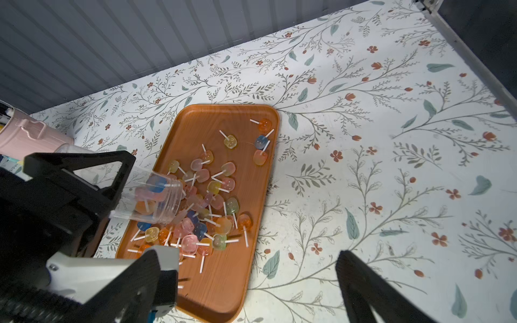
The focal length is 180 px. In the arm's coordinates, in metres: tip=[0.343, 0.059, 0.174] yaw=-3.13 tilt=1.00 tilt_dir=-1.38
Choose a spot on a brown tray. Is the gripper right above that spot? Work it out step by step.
Brown tray: at (210, 297)
Where the gripper would land: (284, 266)
Error right in the picture ≈ -0.097 m
Error up in the picture ≈ -0.035 m
Picture right, in the arm's axes = (cos(yaw), sin(yaw)) = (cos(-3.13), sin(-3.13)) = (-1.000, -0.012)
Picture up, in the arm's axes = (-sin(yaw), cos(yaw)) = (0.012, -1.000)
Move = error right · picture right + error up · picture up = -0.097 · (-1.000, -0.012) + (-0.035) · (0.012, -1.000) = (0.097, 0.036) m
Goal = tip + move = (0.343, 0.059) + (0.097, 0.036) = (0.440, 0.095) m
Length of the move = √(0.097² + 0.036²) = 0.103 m
Lined up (within 0.02 m)? 0.103 ≥ 0.02, so no
